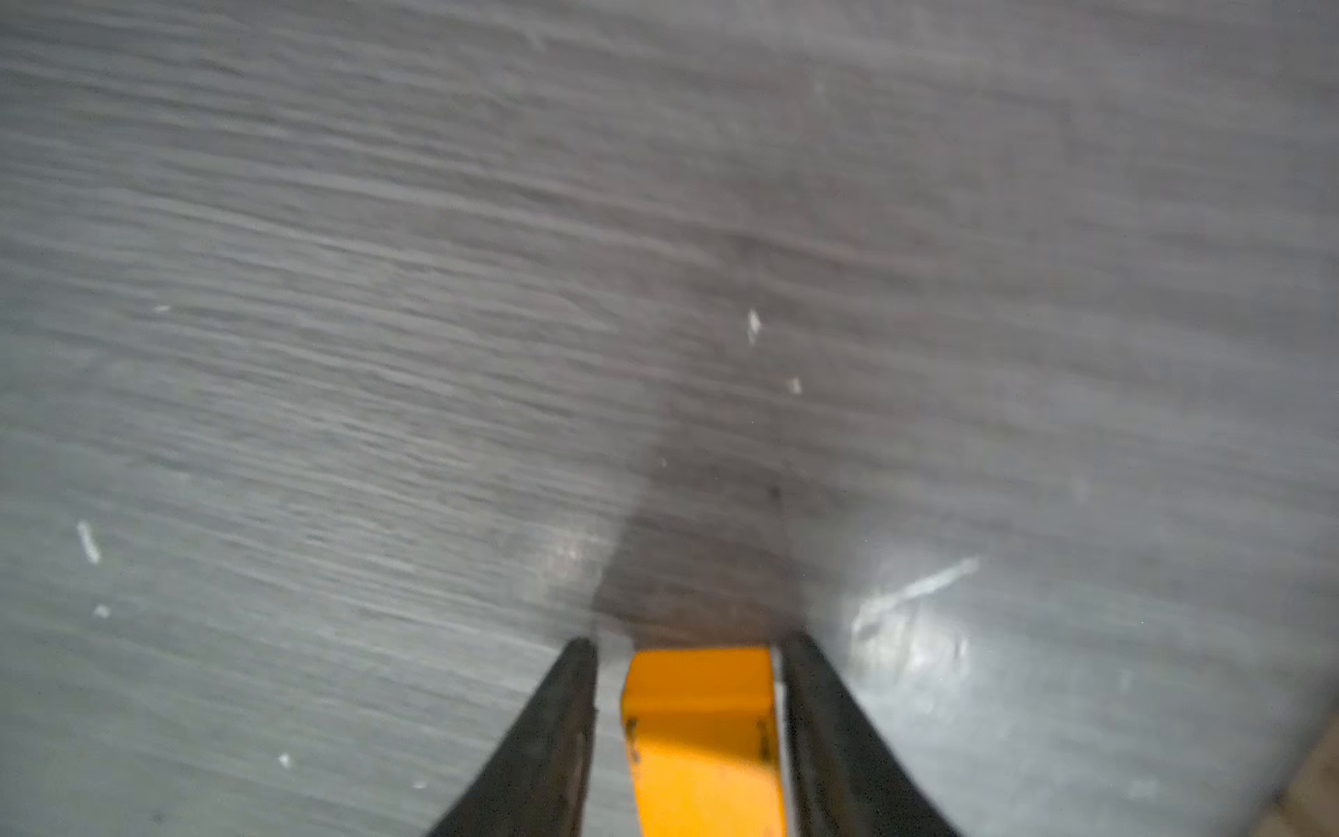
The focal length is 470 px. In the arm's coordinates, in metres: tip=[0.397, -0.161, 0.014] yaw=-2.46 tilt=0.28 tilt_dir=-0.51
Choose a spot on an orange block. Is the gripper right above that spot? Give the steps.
Orange block: pixel (699, 699)
Going straight down, the gripper lands at: (681, 670)
Gap right in the picture ≈ 0.004 m
Gap up in the picture ≈ 0.002 m
Picture right, in the arm's axes = (cos(yaw), sin(yaw)) = (cos(-2.46), sin(-2.46)) = (-0.777, -0.630)
Picture up, in the arm's axes = (-sin(yaw), cos(yaw)) = (0.630, -0.777)
Move = gap right × picture right + gap up × picture up = 0.004 × (-0.777, -0.630) + 0.002 × (0.630, -0.777) = (-0.002, -0.004) m
Target = tip + move = (0.397, -0.161) + (-0.002, -0.004) = (0.395, -0.165) m
Distance to move = √((-0.002)² + (-0.004)²) = 0.004 m
Lined up (within 0.02 m)? 0.004 < 0.02, so yes
